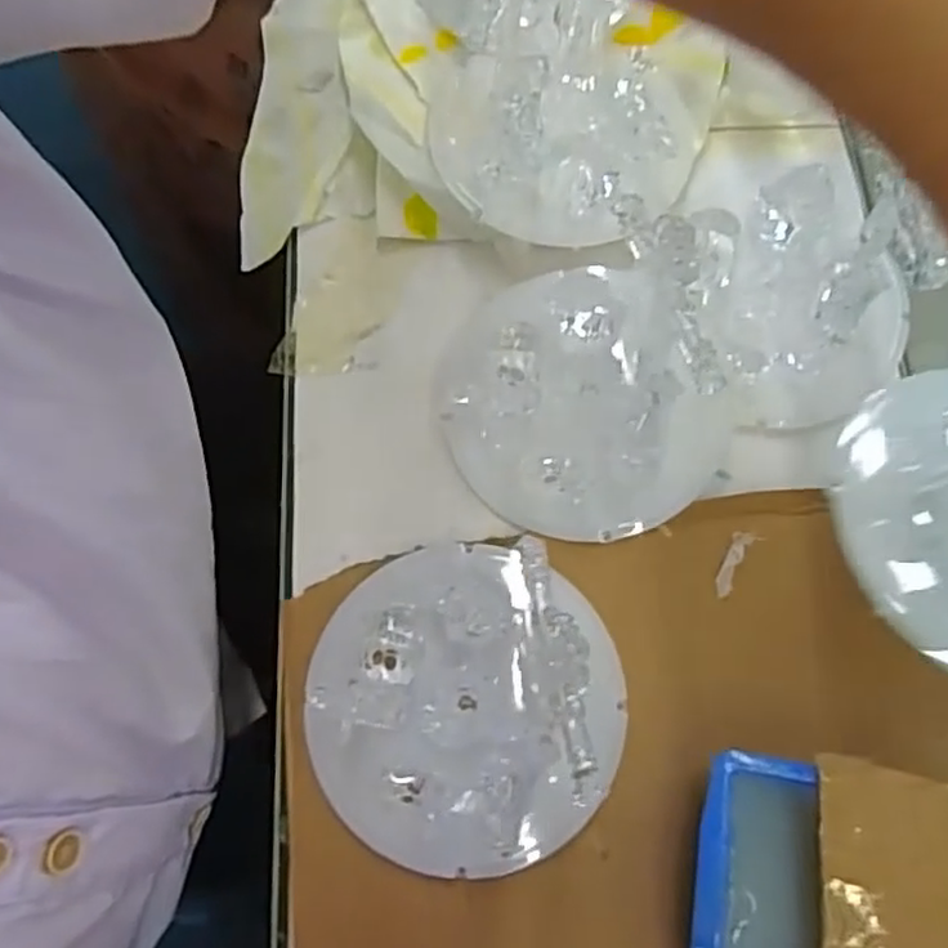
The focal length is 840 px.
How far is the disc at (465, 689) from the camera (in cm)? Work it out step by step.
Edge pixels: (465, 542), (465, 878)
True span ≈ 14.0 cm
Apparent span = 878 − 542 = 336 px
Distance from the camera = focal length × true span ÷ apparent span = 840 × 14.0 ÷ 336 = 35.0 cm
